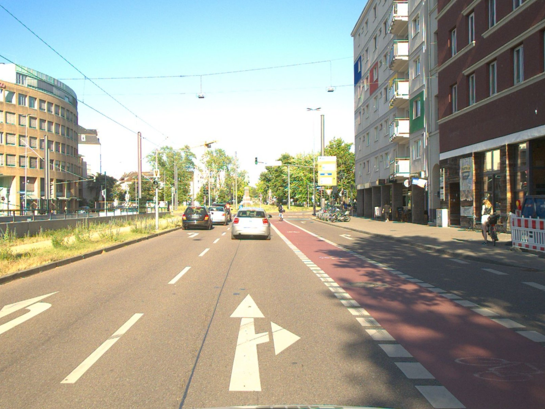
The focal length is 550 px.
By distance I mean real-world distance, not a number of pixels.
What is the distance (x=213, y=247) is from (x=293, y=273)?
8.08 metres

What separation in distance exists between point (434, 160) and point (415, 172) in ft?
13.0

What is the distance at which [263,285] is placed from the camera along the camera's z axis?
410 inches

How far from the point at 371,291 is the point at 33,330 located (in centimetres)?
580

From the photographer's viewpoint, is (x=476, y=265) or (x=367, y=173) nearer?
(x=476, y=265)

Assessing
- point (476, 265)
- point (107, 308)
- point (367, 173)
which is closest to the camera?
point (107, 308)

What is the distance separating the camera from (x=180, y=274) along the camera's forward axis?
1203 centimetres

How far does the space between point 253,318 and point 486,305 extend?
3.76 m

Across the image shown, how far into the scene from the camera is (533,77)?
74.7 feet

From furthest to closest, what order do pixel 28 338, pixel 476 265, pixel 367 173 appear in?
pixel 367 173 → pixel 476 265 → pixel 28 338

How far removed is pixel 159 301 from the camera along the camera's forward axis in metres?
8.60

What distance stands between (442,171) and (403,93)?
31.0ft

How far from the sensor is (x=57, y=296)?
877 cm

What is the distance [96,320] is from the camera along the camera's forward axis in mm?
7137

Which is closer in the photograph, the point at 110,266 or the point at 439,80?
the point at 110,266

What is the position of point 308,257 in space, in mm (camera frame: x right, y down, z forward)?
(1108, 1535, 16897)

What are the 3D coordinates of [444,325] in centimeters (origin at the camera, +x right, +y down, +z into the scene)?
(222, 149, 714)

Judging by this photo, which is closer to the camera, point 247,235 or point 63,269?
point 63,269

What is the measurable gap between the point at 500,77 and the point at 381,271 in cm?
1665

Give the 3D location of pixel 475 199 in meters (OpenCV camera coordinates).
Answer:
(10.64, -0.25, 28.88)

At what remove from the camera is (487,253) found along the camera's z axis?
17438mm

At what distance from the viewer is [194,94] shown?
113 ft

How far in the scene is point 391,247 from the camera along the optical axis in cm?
2170
